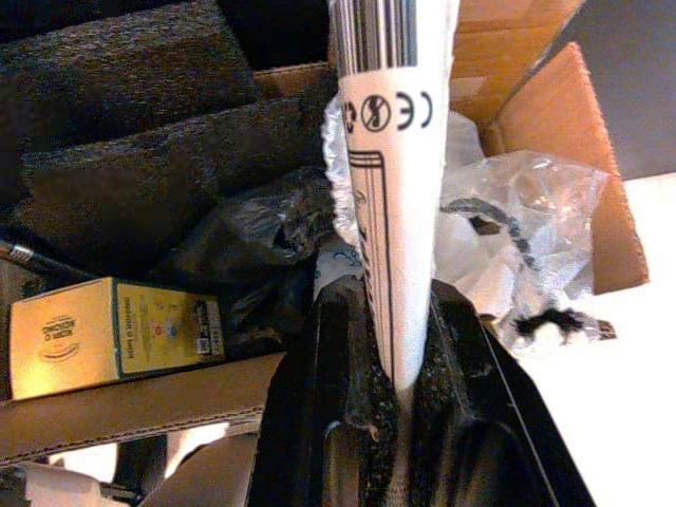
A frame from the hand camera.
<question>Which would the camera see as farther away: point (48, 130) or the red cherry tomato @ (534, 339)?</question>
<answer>Not in the image</answer>
<question>Compute the norm of the vector from point (378, 392) to the small yellow carton @ (107, 333). (in m) No need to be exact. Leave out the unit.</question>
<answer>0.30</answer>
<question>Does point (286, 400) fall at a range of less than 0.09 m from the camera? Reply YES or NO.</question>
<answer>YES</answer>
